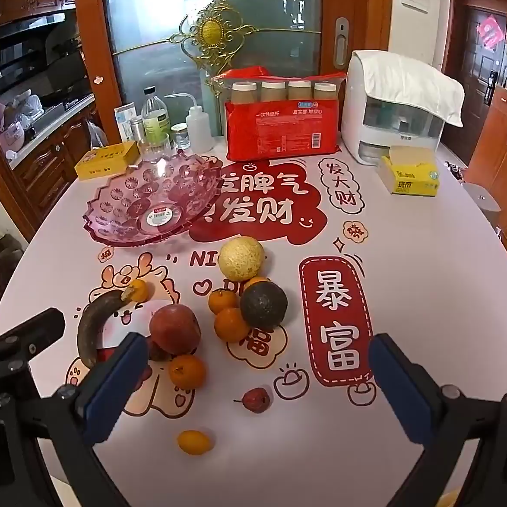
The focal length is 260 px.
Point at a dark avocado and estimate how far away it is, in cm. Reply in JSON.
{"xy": [262, 302], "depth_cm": 29.1}
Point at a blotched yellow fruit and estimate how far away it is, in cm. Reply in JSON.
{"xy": [241, 255], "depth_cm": 34.6}
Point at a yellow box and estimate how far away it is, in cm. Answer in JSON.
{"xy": [109, 160], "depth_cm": 59.9}
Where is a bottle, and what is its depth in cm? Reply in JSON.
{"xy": [154, 113], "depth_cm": 59.3}
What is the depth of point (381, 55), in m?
0.41
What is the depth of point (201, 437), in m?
0.24
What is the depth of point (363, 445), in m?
0.24
